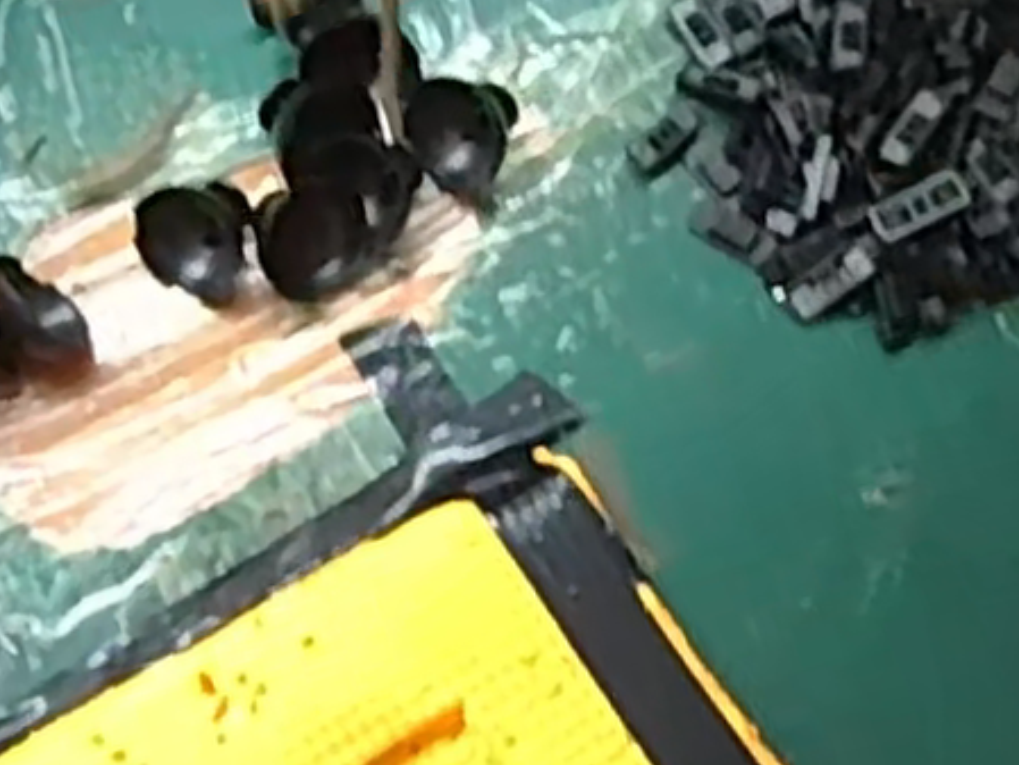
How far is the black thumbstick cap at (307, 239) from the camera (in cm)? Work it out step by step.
Endpoints: (314, 184), (314, 308)
True size ~ 2.7 cm
Size in pixels = 308 - 184 = 124 px
Focal length ~ 1580 px
Depth = focal length * true size / size in pixels = 1580 * 2.7 / 124 = 34.4 cm
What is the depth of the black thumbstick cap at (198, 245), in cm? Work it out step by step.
Endpoints: (205, 182), (206, 308)
True size ~ 2.8 cm
Size in pixels = sqrt((206 - 205)**2 + (308 - 182)**2) = 126 px
Depth = focal length * true size / size in pixels = 1580 * 2.8 / 126 = 35.1 cm
